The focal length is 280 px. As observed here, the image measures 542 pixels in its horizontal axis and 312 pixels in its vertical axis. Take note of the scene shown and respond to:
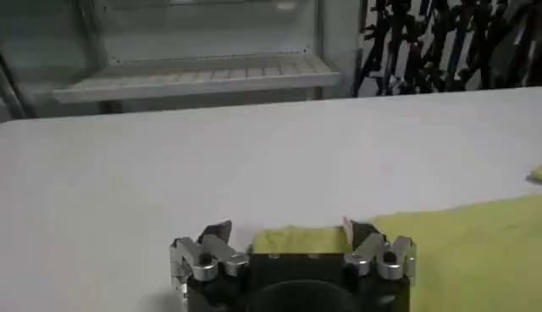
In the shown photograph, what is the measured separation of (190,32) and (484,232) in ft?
3.984

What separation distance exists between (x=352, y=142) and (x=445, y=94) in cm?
28.1

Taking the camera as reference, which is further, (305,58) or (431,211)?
(305,58)

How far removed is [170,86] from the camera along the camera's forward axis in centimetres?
88.4

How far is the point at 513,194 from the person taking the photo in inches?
10.13

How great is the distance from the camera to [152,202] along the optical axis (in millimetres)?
270

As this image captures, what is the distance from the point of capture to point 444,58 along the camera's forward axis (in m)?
1.055

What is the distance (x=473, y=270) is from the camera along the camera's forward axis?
0.190 metres

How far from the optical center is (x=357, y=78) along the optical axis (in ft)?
2.639

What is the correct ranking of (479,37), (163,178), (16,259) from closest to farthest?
(16,259), (163,178), (479,37)

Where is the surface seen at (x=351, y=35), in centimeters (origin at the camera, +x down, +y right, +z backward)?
(-35.5, 22.6, -79.5)

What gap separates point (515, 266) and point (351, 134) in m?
0.226

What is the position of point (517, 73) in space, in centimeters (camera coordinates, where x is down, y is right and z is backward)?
(-34.1, 97.3, -109.8)

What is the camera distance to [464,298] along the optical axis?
174mm

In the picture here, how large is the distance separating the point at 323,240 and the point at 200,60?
3.582ft

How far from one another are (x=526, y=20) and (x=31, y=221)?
1.570 metres

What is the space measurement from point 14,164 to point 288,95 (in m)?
1.002

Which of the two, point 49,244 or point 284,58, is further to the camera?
point 284,58

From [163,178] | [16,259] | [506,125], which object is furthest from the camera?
[506,125]

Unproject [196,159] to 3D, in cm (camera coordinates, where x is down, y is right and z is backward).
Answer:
(0.0, -9.1, -33.7)

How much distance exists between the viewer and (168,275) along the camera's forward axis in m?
0.196

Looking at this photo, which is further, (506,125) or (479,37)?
(479,37)

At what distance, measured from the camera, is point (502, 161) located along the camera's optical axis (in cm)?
30.9
